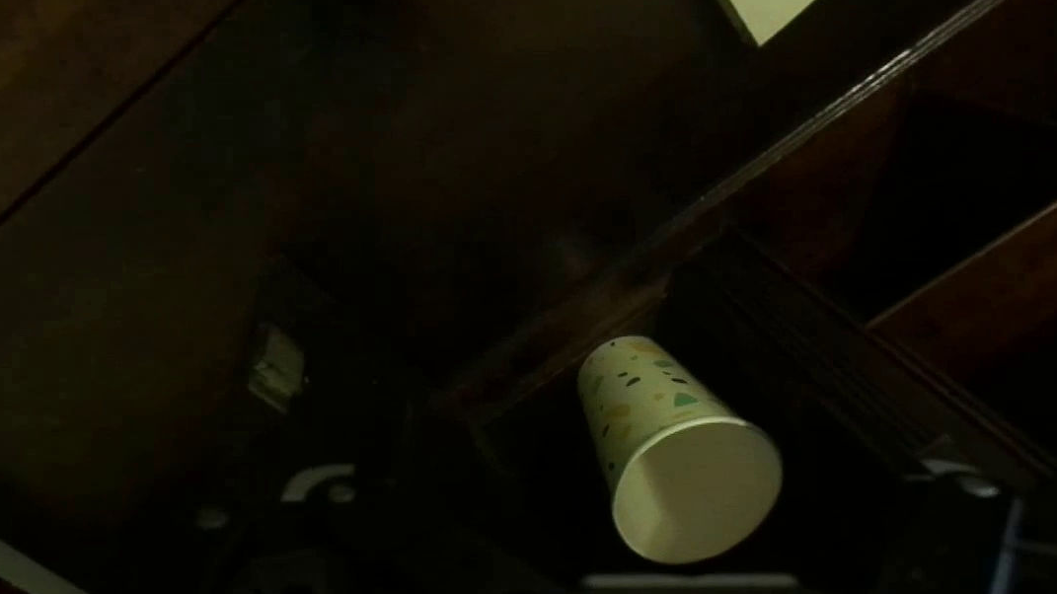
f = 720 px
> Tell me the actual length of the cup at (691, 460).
11.9 cm end to end.
